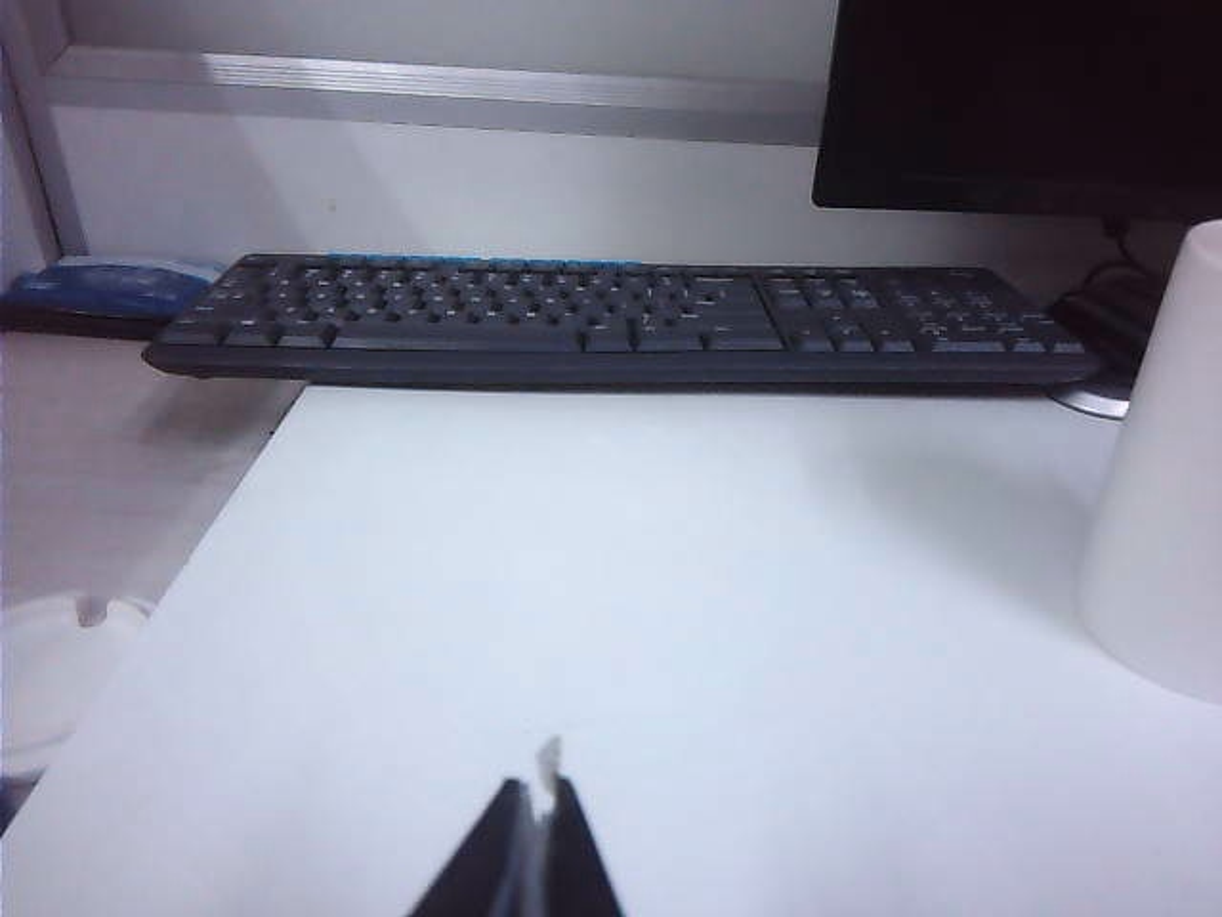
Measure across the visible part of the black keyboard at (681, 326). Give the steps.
Physical size ≈ 42.9 cm
Endpoints: (181, 316), (1070, 335)
Apparent size = √((1070 − 181)² + (335 − 316)²) = 889 px
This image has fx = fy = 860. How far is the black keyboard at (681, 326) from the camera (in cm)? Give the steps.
Distance = focal length × physical size ÷ apparent size = 860 × 42.9 ÷ 889 = 41.5 cm
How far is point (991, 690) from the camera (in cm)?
25.7
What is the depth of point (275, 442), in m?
0.358
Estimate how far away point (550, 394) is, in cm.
40.7
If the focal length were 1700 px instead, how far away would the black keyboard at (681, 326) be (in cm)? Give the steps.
Distance = focal length × physical size ÷ apparent size = 1700 × 42.9 ÷ 889 = 82.0 cm
